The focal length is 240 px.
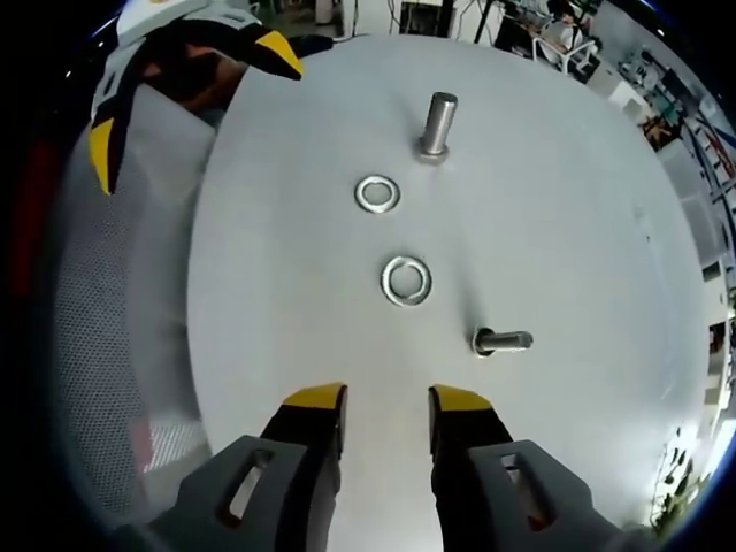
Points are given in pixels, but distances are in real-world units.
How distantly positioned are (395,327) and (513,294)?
9.3 cm

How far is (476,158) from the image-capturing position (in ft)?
0.64

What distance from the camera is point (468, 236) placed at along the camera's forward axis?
0.573ft

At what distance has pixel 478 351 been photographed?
147 millimetres

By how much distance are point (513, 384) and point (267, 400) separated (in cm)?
17.6

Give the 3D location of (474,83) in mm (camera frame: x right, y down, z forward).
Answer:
(136, -277, 238)

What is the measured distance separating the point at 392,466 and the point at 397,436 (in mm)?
25

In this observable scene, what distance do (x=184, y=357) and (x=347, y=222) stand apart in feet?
0.58

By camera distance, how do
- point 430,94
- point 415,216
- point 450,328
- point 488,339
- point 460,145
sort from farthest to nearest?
point 430,94 > point 460,145 > point 415,216 > point 450,328 > point 488,339

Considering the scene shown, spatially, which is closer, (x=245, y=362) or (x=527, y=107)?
(x=245, y=362)

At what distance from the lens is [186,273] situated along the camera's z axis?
0.17 m

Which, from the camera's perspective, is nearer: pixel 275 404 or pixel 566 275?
pixel 275 404

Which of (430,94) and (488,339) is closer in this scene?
(488,339)

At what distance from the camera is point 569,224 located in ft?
0.60

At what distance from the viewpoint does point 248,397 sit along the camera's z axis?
142 millimetres

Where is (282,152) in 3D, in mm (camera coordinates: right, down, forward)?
(-90, -121, 195)

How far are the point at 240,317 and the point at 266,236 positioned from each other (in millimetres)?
65

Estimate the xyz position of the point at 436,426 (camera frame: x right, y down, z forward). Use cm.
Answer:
(2.1, 5.3, 7.6)

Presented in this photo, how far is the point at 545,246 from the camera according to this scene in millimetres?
175

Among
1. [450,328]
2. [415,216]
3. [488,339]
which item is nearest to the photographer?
[488,339]

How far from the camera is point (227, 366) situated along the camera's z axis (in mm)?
147

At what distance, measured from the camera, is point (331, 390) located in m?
0.09

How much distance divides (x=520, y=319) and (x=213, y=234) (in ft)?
0.85
